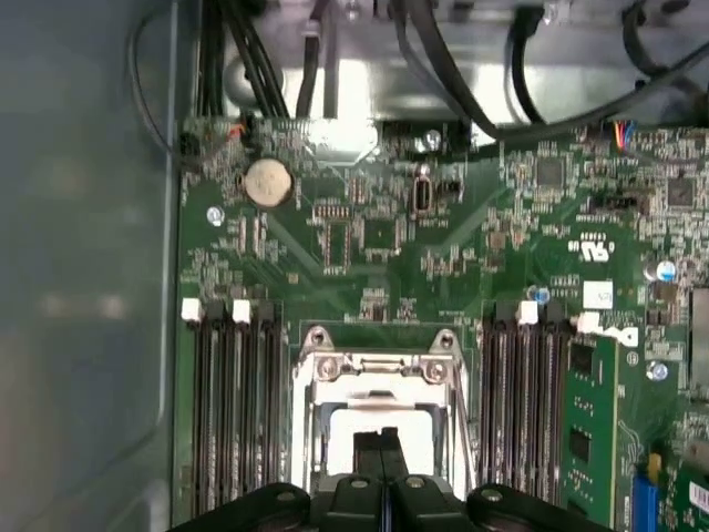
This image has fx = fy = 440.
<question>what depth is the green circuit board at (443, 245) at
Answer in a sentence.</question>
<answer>The photo places the green circuit board at (443, 245) at a depth of 19.2 cm.</answer>
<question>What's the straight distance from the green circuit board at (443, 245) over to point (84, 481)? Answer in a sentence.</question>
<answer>The green circuit board at (443, 245) and point (84, 481) sit about 15.5 cm from each other.</answer>
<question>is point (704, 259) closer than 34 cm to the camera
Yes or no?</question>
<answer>Yes</answer>
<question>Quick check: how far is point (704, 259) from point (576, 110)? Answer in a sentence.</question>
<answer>Point (576, 110) lies at a distance from point (704, 259) of about 8.7 cm.</answer>
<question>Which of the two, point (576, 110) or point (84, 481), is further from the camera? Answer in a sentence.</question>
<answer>Between point (576, 110) and point (84, 481), the greater distance from the camera belongs to point (576, 110).</answer>
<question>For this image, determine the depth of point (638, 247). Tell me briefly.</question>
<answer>Judging by eye, point (638, 247) is 19.1 cm from the camera.</answer>
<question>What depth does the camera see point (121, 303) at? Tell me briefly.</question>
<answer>The distance from the camera to point (121, 303) is 15.2 cm.</answer>
